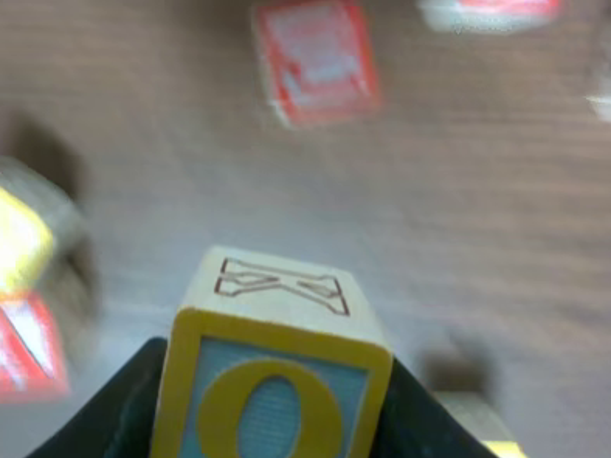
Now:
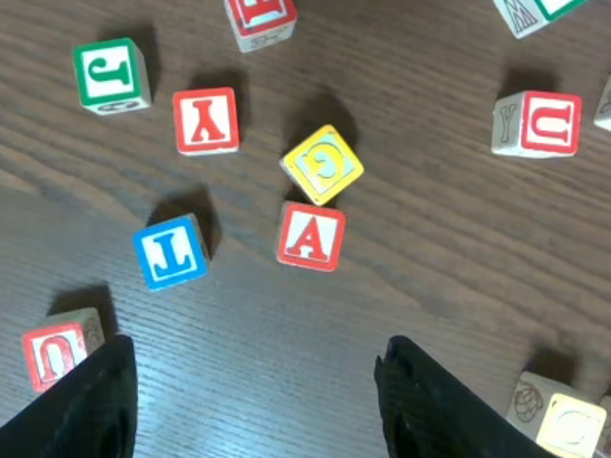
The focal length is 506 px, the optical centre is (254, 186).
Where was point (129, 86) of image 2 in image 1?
out of view
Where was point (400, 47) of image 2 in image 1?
[85, 0]
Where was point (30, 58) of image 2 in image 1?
out of view
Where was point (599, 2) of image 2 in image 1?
out of view
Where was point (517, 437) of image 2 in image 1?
on the gripper
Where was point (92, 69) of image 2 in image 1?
out of view
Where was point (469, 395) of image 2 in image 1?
on the gripper
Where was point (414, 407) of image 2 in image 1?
on the gripper
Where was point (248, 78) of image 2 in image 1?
out of view
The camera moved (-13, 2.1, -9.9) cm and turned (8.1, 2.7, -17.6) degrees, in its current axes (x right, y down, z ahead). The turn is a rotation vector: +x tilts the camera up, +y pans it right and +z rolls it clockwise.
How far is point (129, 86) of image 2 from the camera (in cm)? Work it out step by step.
Match in image 1: out of view, so can't triangulate
Depth ≈ 24.7 cm
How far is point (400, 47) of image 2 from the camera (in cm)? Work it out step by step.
Match in image 1: (85, 0)
Lens distortion: small
Without the rotation = (85, 0) rotated by (-8.1, -2.7, 17.6) degrees = (119, 31)
Disparity in x = 119 - 400 = -281 px
Pixels from centre = 119 - 254 = -135 px
Depth = (focal length * move right - pixels from centre * move ahead) / disparity = (506 * (-13) - (-135) * (-9.9)) / (-281) = (-6578 - 1336.5) / (-281) = -7914.5 / (-281) = 28.2 cm
